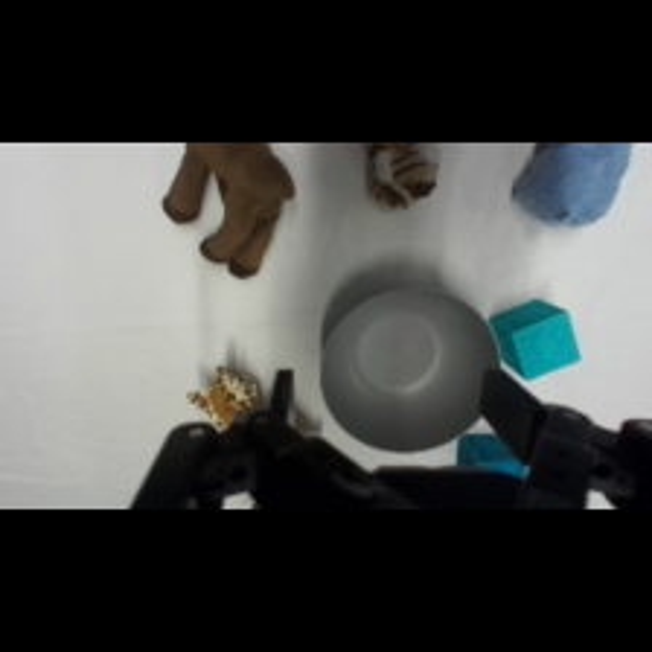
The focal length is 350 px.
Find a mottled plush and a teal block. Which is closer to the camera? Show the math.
Mottled plush: pixel (403, 170), depth ≈ 29.8 cm
Teal block: pixel (537, 339), depth ≈ 34.3 cm
Comparison: 29.8 < 34.3
Answer: mottled plush
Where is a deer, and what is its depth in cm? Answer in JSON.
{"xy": [234, 202], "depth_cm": 29.4}
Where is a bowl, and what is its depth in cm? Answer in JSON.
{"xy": [411, 365], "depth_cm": 40.0}
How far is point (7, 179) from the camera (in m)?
0.350
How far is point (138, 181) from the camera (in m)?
0.350
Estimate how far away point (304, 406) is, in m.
0.419
